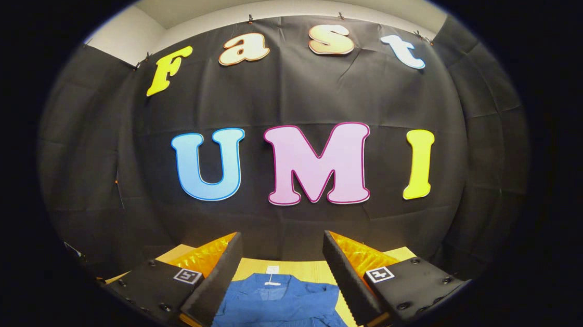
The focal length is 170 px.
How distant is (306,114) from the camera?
0.538 meters

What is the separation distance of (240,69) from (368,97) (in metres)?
0.505

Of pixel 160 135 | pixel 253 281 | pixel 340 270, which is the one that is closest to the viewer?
pixel 340 270

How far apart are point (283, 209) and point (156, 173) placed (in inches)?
25.33

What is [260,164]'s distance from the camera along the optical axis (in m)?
0.572

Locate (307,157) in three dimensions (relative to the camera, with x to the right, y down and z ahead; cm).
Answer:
(5.2, -2.4, 54.9)

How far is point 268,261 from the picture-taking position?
0.606 meters

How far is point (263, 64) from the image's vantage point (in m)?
0.535

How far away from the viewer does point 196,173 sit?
58.9cm

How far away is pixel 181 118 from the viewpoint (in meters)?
0.573

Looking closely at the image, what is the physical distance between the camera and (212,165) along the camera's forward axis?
1.913 feet

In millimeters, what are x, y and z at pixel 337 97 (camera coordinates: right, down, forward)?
(162, -259, 520)

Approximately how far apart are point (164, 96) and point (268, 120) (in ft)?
1.886

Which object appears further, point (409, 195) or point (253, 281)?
point (409, 195)

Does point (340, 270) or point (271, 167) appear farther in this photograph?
point (271, 167)

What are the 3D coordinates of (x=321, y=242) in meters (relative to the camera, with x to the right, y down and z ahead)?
(0.125, 0.355, 0.585)

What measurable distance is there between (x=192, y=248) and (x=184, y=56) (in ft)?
3.729

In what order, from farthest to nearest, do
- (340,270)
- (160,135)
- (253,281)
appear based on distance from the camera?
(160,135) > (253,281) > (340,270)

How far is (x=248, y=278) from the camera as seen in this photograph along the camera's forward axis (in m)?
0.461

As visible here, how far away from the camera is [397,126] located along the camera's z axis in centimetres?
50.4

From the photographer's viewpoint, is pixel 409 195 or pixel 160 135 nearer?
pixel 409 195

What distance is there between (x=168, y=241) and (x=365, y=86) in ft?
4.218

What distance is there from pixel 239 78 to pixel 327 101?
355 mm
